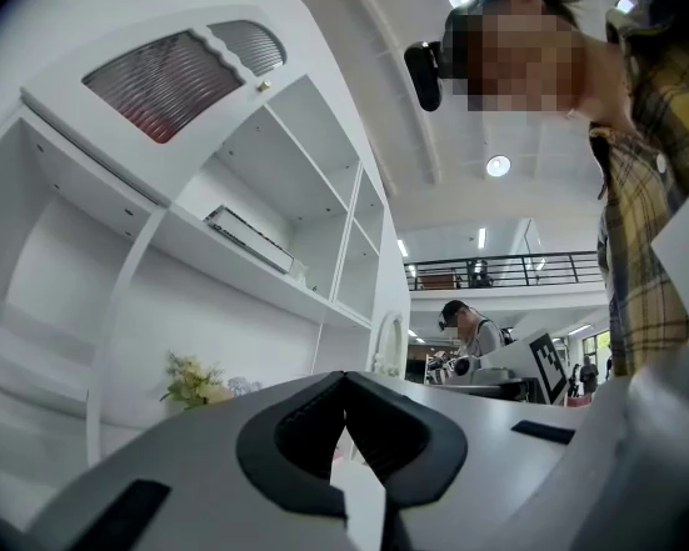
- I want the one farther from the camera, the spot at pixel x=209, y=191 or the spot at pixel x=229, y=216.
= spot at pixel x=209, y=191
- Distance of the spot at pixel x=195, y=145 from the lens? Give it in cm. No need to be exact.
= 20
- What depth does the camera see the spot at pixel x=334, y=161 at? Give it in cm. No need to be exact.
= 74
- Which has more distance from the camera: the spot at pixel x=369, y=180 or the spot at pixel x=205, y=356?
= spot at pixel x=369, y=180
